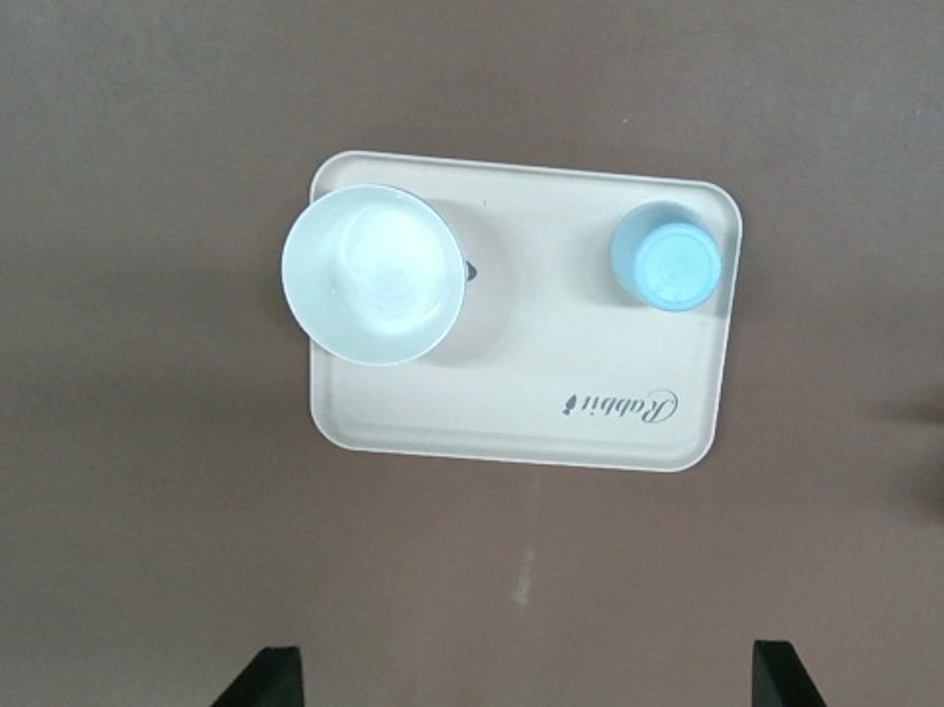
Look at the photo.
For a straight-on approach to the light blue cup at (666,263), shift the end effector 6.3 cm right and 10.1 cm up.
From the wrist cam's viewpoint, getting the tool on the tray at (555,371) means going up.
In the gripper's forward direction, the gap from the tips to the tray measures 41.4 cm.
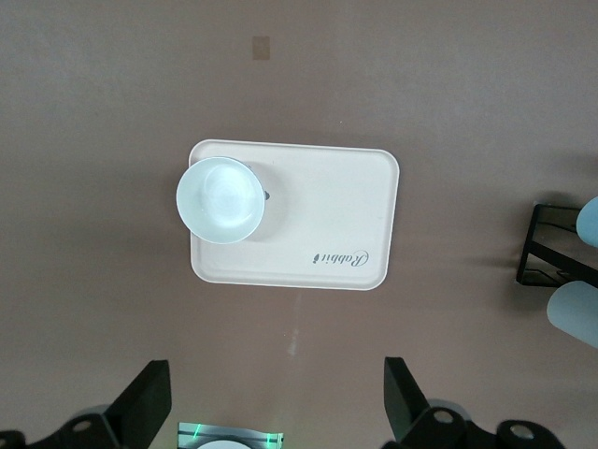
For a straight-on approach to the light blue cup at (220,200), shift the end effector 10.8 cm left and 7.1 cm up.
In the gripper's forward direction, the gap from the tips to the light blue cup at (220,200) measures 37.1 cm.
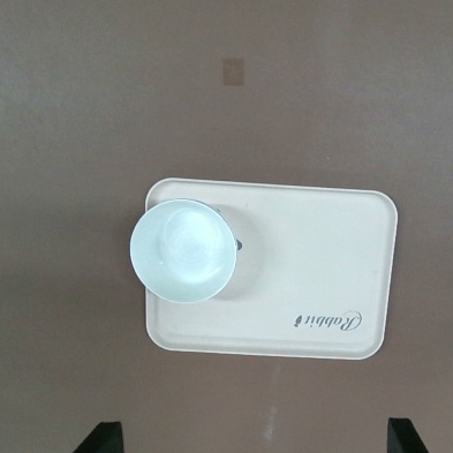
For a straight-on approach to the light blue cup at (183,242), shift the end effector 11.3 cm left and 5.0 cm up.
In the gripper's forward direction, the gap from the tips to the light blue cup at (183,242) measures 37.9 cm.
